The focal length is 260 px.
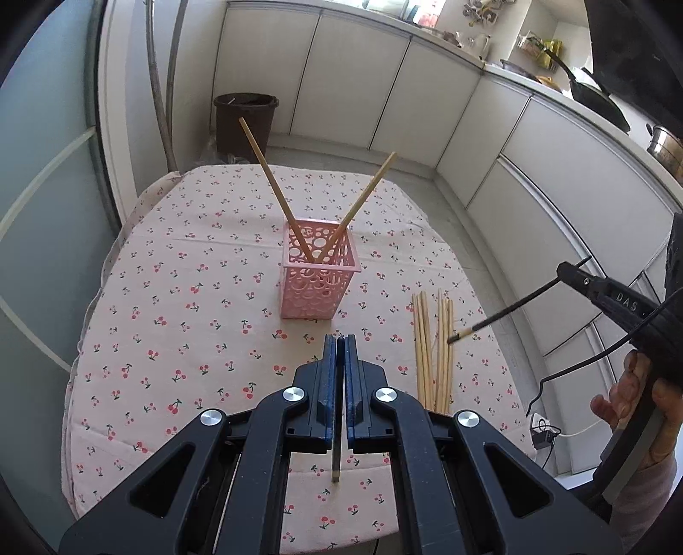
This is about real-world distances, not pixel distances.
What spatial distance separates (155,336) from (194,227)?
194 millimetres

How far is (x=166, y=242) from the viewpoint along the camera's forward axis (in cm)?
33.7

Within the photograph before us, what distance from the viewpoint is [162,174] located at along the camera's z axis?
24.57 inches

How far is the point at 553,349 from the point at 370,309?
2.257 ft

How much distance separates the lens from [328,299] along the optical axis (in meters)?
0.297

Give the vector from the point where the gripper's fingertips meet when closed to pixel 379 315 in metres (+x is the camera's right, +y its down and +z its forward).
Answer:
(0.053, 0.016, 0.230)

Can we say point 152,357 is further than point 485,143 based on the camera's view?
No

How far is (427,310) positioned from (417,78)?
1.119 meters

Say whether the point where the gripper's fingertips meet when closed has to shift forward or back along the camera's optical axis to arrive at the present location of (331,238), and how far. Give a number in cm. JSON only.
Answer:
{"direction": "forward", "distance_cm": 16.4}

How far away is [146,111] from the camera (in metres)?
0.421

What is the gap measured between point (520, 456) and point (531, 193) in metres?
0.984

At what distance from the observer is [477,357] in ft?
1.166

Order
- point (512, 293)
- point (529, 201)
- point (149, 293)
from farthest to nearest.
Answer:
point (512, 293), point (529, 201), point (149, 293)

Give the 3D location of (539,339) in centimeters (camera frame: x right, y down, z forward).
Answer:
(64.5, 19.8, 66.4)

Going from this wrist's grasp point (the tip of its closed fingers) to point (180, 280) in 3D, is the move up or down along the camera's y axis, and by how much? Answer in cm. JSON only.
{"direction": "up", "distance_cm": 3.3}

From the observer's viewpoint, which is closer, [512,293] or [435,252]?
[435,252]

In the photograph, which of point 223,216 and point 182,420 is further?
point 223,216

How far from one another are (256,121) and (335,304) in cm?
83.0

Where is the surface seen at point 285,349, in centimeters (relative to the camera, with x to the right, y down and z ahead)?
(-6.5, 8.1, 29.2)

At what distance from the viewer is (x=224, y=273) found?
33.4 centimetres

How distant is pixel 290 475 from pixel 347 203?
459mm

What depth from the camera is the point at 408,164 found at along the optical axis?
4.265ft

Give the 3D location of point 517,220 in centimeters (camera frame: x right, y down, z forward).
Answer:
(64.3, -21.5, 79.3)

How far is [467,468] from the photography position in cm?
4.5

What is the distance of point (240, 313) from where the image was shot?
0.304 metres

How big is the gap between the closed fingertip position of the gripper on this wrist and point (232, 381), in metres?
0.182

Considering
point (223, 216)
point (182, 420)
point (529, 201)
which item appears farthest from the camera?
point (529, 201)
